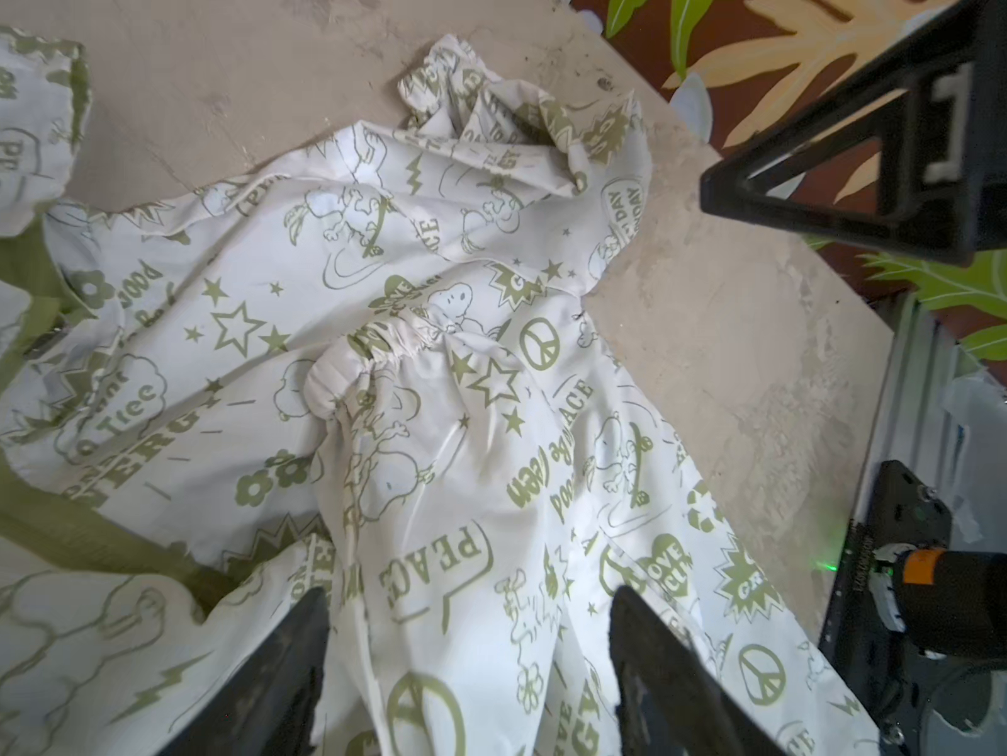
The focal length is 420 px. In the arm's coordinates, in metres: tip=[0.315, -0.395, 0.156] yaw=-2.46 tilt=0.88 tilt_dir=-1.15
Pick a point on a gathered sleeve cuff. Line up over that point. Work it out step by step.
Gathered sleeve cuff: pixel (367, 366)
Spot straight below the gripper: (422, 592)
Offset right in the picture ≈ -0.023 m
Offset up in the picture ≈ 0.087 m
Picture right, in the arm's axes = (cos(yaw), sin(yaw)) = (cos(-2.46), sin(-2.46)) = (-0.777, -0.630)
Picture up, in the arm's axes = (-sin(yaw), cos(yaw)) = (0.630, -0.777)
Move = offset right × picture right + offset up × picture up = -0.023 × (-0.777, -0.630) + 0.087 × (0.630, -0.777) = (0.073, -0.053) m
Goal = tip + move = (0.315, -0.395) + (0.073, -0.053) = (0.388, -0.448) m
Distance to move = √(0.073² + (-0.053)²) = 0.090 m
Lined up to begin with (within 0.02 m)? 0.090 ≥ 0.02, so no
